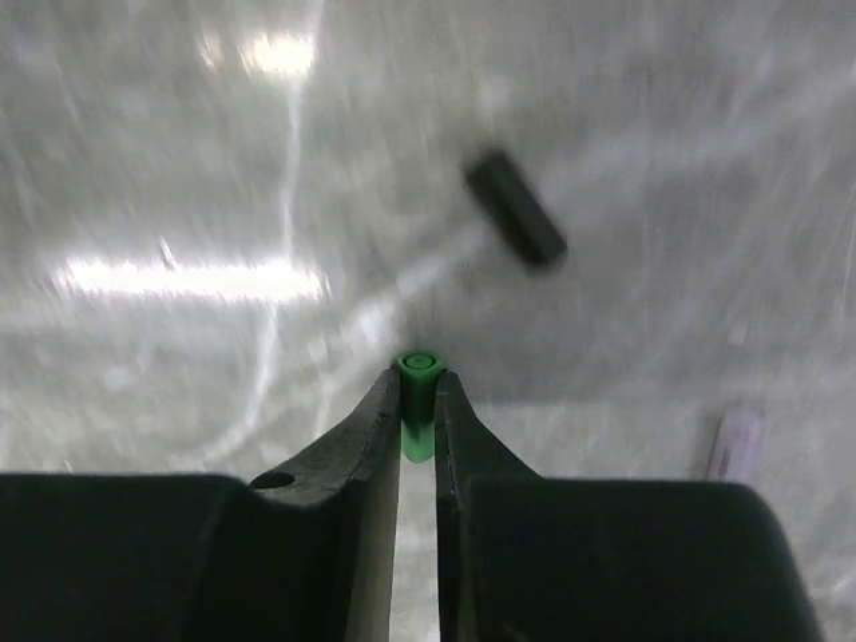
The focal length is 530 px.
1. How wide must the gripper open to fit around the short black tube cap at column 515, row 211 in centimeters?
1.2 centimeters
2. How long is the short black tube cap at column 515, row 211 physically in centimeters?
3.2 centimeters
3. From where this photo was taken, how far away is the small green tube cap at column 417, row 364 in centimeters?
14.3 centimeters
